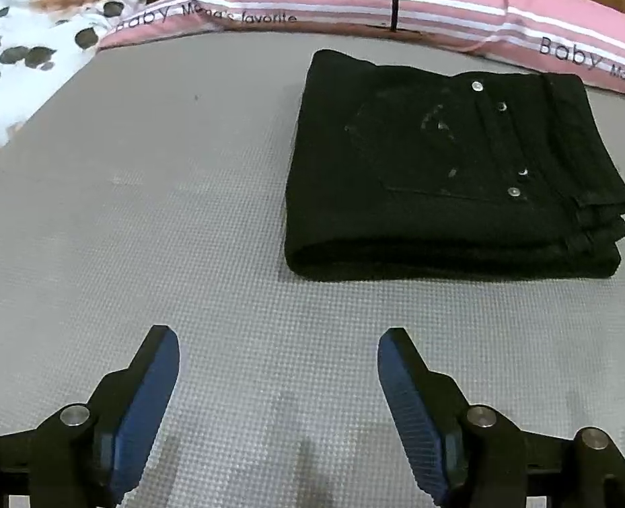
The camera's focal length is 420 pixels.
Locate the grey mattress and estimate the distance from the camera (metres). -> (139, 255), 0.271 meters
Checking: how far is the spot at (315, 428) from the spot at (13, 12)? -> 0.759 meters
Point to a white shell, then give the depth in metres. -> White shell not visible
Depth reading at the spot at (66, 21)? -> 0.492 meters
